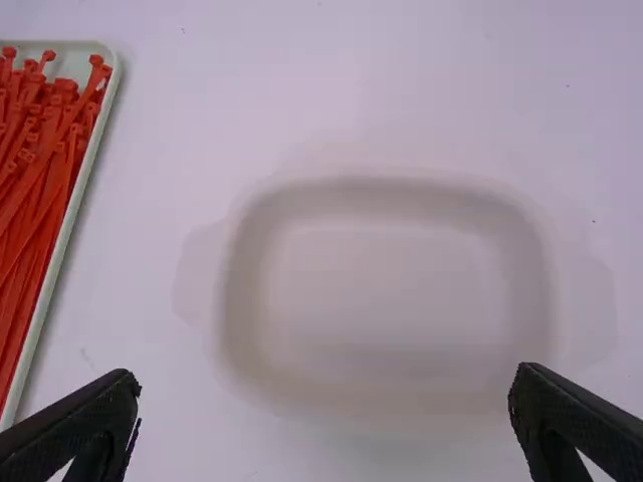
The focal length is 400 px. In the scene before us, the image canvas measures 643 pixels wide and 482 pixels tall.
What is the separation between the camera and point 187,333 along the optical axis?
263 millimetres

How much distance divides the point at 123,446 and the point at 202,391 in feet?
0.565

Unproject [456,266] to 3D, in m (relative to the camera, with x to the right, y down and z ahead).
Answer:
(0.086, 0.014, 0.254)

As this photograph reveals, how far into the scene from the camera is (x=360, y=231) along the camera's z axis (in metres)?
0.269

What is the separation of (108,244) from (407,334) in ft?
0.731

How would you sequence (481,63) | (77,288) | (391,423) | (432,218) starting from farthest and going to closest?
(481,63), (77,288), (432,218), (391,423)

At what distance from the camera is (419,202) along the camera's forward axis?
0.832ft

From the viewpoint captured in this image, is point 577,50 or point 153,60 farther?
point 153,60

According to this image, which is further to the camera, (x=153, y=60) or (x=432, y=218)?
(x=153, y=60)

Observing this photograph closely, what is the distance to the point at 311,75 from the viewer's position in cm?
31.5

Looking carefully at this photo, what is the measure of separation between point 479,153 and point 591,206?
3.17 inches

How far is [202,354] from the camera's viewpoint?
0.258 metres

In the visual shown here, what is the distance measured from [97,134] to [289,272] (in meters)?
0.192

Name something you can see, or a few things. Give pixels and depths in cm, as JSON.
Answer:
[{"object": "white dish", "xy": [382, 192], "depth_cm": 25.1}]

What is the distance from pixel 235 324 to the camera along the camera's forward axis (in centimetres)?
23.6

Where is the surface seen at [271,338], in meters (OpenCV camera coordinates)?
(-0.033, 0.060, 0.252)

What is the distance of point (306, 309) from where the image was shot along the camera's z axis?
25.6cm

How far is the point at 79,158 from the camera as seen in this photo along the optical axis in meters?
0.301
